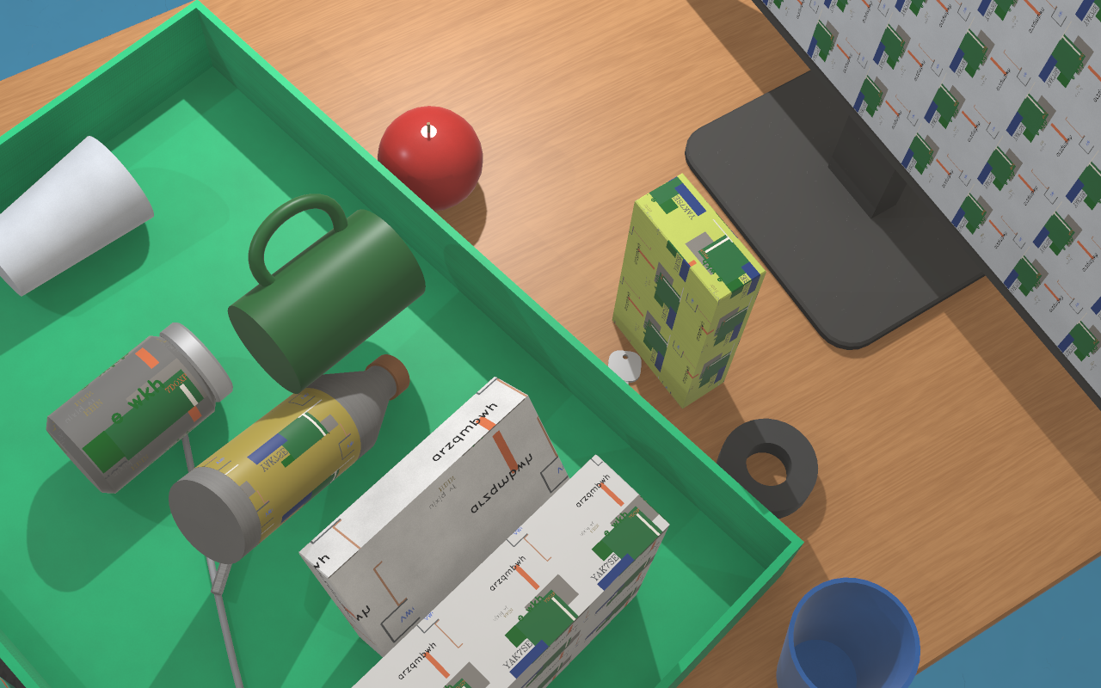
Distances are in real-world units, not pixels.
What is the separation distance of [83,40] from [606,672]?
1675mm

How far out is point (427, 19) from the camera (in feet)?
3.76

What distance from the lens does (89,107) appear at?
1.03 m

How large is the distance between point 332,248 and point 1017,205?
441mm

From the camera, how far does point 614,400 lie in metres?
0.95

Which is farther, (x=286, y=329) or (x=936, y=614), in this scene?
(x=936, y=614)

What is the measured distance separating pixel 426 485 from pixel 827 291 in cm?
35.7

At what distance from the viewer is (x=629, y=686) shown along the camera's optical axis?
914 millimetres

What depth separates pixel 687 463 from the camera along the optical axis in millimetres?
928

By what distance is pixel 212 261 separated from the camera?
1036 mm

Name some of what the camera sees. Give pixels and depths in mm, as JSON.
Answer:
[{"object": "box", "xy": [685, 290], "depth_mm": 887}]

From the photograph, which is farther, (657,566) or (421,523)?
(657,566)

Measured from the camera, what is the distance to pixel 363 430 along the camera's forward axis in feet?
3.02

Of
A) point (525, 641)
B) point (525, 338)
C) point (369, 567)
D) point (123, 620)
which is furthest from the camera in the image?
point (525, 338)

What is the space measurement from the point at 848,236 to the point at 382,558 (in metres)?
0.44

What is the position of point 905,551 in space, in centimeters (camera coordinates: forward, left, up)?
(96.6, -24.6, -14.4)

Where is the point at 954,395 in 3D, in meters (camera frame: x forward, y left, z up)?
(1.020, -0.296, -0.037)

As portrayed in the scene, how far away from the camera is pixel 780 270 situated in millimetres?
1047
